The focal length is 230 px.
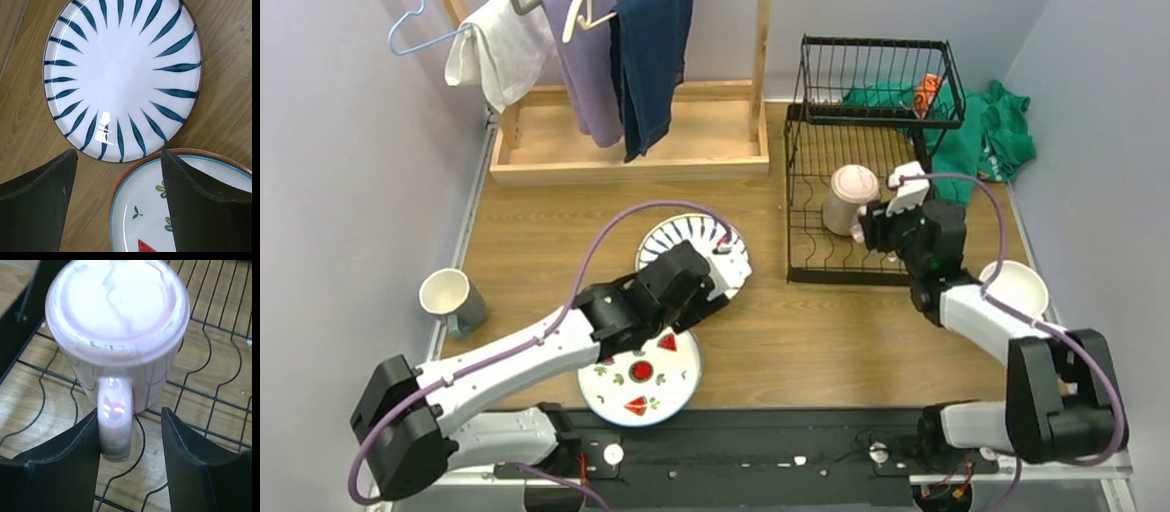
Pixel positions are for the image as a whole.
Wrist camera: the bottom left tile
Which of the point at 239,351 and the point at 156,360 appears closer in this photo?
the point at 156,360

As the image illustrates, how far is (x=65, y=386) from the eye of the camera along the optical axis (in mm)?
257

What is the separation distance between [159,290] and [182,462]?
0.314 ft

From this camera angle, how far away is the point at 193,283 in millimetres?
316

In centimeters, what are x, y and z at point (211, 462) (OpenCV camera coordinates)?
(2.4, 2.1, 6.1)

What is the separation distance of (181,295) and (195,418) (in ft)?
0.508

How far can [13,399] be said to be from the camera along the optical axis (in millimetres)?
251

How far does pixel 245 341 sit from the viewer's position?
0.281m

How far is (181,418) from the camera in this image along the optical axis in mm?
245

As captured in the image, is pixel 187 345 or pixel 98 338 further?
pixel 187 345

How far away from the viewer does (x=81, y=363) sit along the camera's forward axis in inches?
4.88

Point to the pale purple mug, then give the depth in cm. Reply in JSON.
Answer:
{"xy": [117, 325], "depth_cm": 11.9}

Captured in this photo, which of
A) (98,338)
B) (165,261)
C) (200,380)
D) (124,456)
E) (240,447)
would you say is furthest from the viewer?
(165,261)

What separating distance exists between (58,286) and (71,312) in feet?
0.065

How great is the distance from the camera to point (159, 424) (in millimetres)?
242

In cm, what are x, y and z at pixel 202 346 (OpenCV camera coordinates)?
(9.7, -5.0, 27.8)

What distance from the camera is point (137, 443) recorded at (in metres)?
0.235

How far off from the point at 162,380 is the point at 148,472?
11.1 cm
